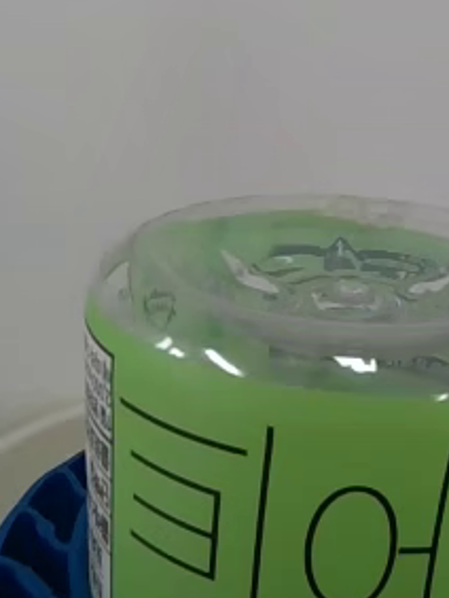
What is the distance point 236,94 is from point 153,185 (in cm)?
5.2

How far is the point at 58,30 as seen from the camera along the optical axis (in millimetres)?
300

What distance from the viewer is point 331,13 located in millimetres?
295

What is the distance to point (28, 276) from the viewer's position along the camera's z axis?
36.8 centimetres

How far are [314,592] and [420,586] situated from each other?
0.011m

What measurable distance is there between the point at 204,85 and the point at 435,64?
8.9 centimetres

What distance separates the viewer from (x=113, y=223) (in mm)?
352

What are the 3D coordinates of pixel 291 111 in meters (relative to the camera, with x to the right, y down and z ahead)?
(0.026, -0.074, 0.320)

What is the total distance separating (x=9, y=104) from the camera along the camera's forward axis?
31.8 centimetres

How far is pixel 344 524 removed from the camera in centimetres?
8.5

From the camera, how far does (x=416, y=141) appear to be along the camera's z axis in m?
0.328

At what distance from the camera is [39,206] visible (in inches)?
13.63

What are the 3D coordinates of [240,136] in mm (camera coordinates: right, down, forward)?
(6, -65, 327)

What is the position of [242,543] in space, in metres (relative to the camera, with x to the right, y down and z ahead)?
(0.002, 0.024, 0.088)

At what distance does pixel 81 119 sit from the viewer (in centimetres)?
32.2
